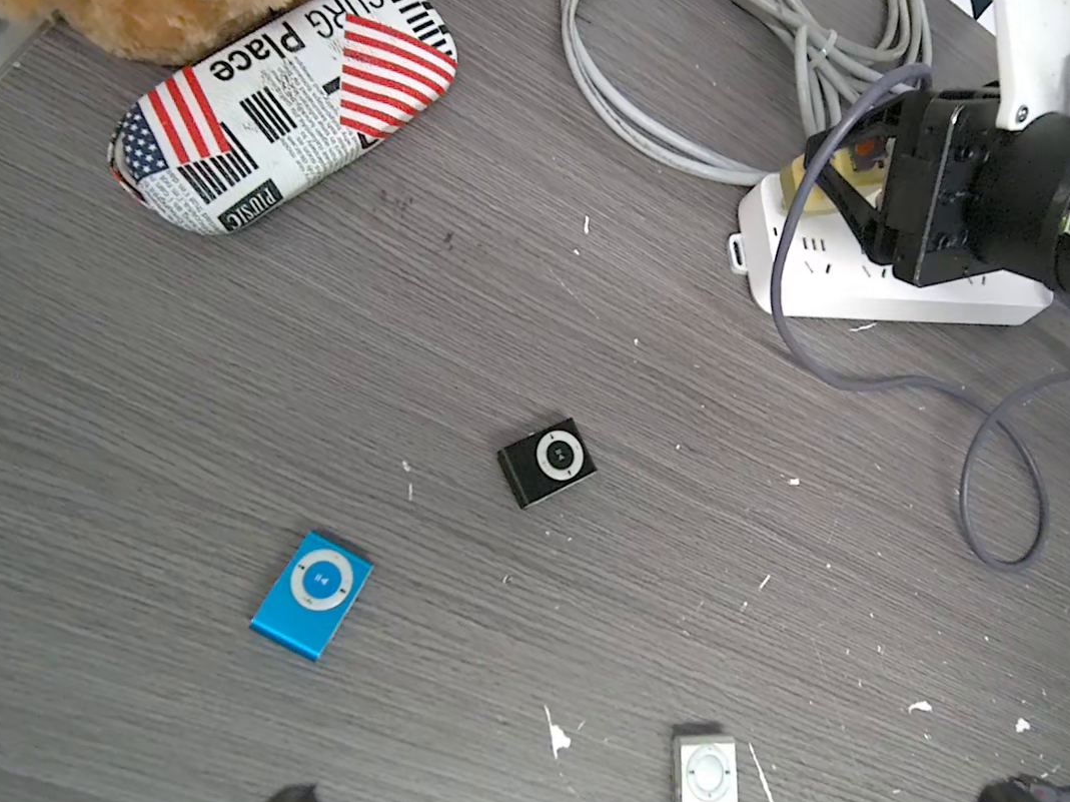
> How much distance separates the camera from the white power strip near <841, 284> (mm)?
Around 383 millimeters.
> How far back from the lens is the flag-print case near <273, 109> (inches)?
Around 11.2 inches.
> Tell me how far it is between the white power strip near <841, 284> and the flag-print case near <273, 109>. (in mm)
Around 292 millimeters.
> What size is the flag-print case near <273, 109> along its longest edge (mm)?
Around 161 millimeters.
